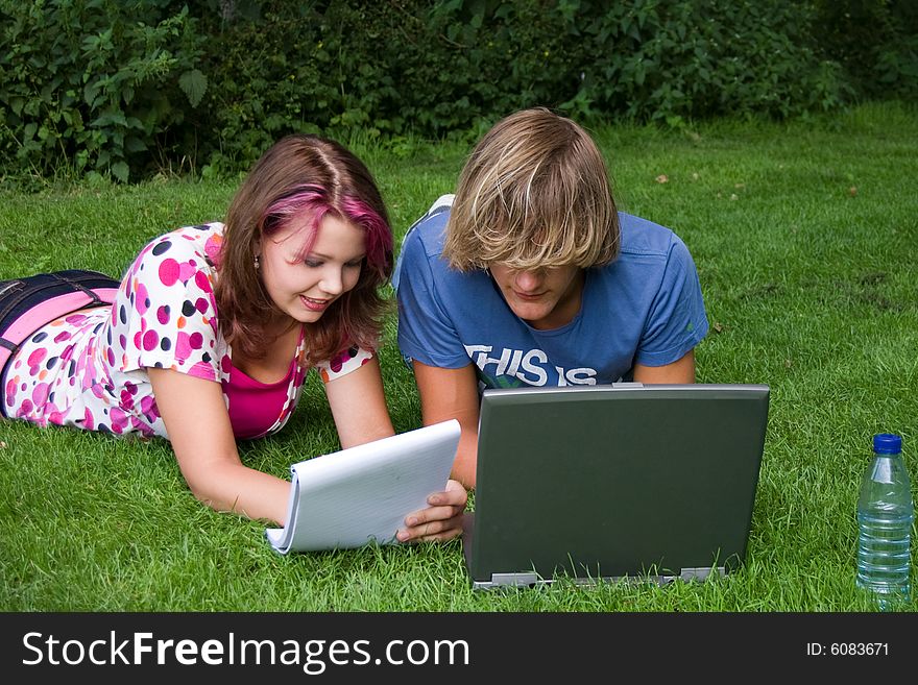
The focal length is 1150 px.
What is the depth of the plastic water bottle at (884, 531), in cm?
252.3
